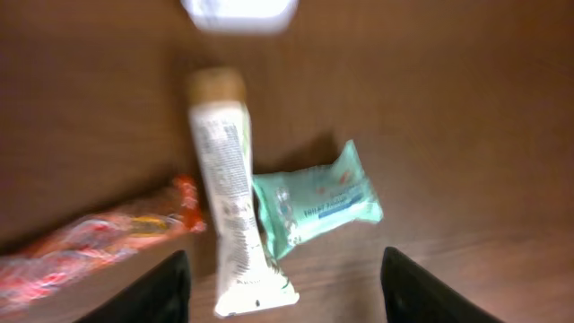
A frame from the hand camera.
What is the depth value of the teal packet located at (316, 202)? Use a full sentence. The teal packet located at (316, 202) is at a depth of 286 mm.
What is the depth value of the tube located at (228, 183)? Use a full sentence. The tube located at (228, 183) is at a depth of 250 mm.
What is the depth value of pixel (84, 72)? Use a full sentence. Pixel (84, 72) is at a depth of 253 mm.
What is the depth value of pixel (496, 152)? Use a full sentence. Pixel (496, 152) is at a depth of 406 mm.
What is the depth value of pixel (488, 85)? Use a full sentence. Pixel (488, 85) is at a depth of 394 mm.
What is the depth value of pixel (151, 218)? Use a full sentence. Pixel (151, 218) is at a depth of 263 mm.
